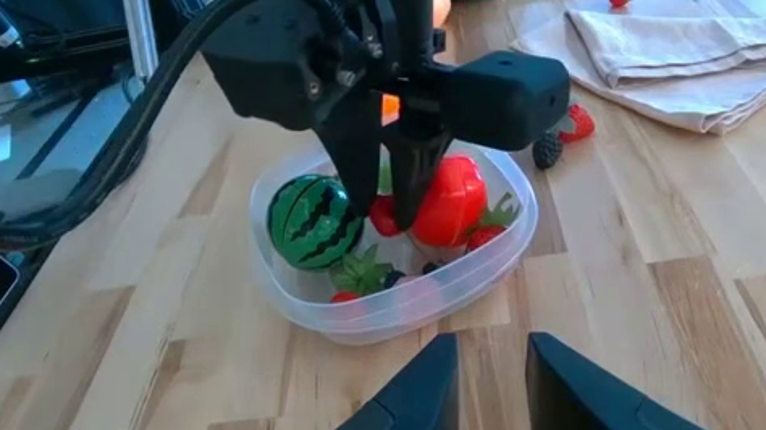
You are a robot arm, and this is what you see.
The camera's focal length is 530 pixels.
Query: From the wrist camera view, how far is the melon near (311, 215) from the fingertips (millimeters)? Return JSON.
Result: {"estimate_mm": 220}
